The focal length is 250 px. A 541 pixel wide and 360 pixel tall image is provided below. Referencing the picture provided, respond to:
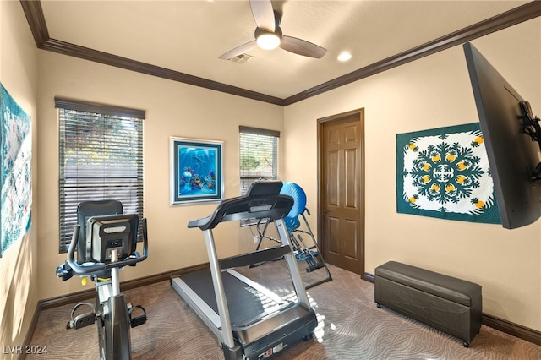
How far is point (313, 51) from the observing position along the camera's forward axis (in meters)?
2.66

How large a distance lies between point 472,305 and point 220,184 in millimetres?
3430

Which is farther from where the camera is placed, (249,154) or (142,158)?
(249,154)

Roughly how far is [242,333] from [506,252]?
2.60 m

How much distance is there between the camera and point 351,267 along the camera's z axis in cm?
395

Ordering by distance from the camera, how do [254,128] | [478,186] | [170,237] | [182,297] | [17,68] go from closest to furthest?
1. [17,68]
2. [478,186]
3. [182,297]
4. [170,237]
5. [254,128]

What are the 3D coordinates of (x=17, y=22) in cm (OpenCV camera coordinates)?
(-200, -125, 199)

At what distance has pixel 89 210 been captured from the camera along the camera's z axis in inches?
105

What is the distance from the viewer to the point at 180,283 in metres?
3.27

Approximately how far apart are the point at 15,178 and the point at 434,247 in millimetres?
4029

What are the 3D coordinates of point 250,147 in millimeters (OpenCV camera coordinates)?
(-365, -597, 4625)

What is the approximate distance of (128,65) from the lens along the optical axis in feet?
10.8

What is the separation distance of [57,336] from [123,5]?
3.13 metres

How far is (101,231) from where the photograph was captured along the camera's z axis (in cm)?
177

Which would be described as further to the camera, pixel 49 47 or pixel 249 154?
pixel 249 154

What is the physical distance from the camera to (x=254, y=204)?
217 cm

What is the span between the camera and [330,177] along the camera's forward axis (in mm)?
4281

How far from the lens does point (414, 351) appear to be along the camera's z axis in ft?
7.07

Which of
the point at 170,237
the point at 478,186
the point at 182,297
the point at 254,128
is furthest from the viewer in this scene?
the point at 254,128

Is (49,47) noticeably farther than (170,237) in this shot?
No

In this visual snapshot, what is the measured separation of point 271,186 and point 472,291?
2088mm

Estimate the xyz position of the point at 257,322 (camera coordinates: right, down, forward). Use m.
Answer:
(-0.11, 1.22, 2.17)

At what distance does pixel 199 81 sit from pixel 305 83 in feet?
5.54
